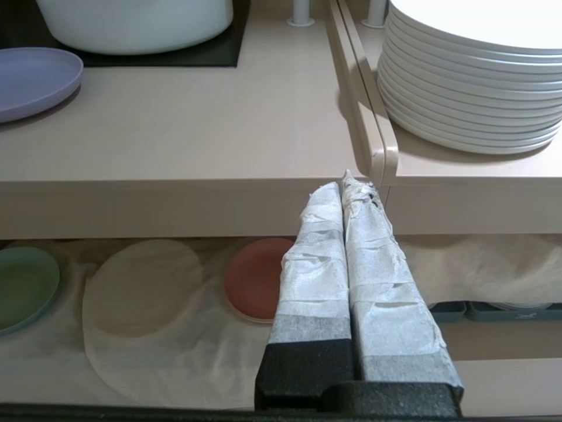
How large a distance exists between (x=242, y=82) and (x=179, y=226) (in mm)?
235

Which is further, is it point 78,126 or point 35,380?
point 35,380

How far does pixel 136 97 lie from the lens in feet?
1.705

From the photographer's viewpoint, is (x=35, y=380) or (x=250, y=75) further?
(x=35, y=380)

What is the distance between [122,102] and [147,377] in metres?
0.534

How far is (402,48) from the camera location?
39.6 centimetres

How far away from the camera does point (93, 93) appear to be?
1.735ft

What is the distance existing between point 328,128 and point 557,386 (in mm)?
873

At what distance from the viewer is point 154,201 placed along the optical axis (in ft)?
1.366

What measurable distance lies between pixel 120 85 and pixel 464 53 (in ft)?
1.465

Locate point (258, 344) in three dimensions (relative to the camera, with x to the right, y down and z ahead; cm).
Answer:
(-4.1, 25.7, 72.4)

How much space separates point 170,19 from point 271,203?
14.40 inches

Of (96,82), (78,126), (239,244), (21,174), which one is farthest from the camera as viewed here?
(239,244)

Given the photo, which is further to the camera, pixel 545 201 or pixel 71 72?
pixel 71 72

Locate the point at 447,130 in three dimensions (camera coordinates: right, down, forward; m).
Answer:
(0.183, -0.088, 0.398)

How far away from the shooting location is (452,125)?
39.2 centimetres

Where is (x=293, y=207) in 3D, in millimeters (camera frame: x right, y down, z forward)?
(15, -3, 424)

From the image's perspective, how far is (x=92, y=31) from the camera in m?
0.584

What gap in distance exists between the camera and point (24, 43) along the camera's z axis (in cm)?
64.3

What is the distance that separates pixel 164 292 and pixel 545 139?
71.3 cm

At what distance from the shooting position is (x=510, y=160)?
16.00 inches

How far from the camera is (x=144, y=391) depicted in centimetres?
77.8

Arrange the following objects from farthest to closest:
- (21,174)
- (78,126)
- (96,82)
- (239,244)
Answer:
(239,244) > (96,82) > (78,126) > (21,174)
